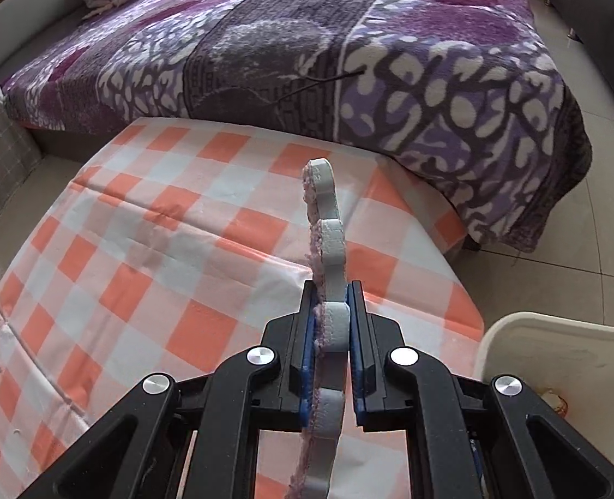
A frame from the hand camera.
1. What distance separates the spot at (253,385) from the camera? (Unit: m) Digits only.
0.07
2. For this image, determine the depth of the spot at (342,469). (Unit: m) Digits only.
0.21
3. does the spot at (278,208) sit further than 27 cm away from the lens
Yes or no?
Yes.
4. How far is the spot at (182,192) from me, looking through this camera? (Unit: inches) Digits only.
15
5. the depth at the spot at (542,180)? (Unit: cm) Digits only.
33
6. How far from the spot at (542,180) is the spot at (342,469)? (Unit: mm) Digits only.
378
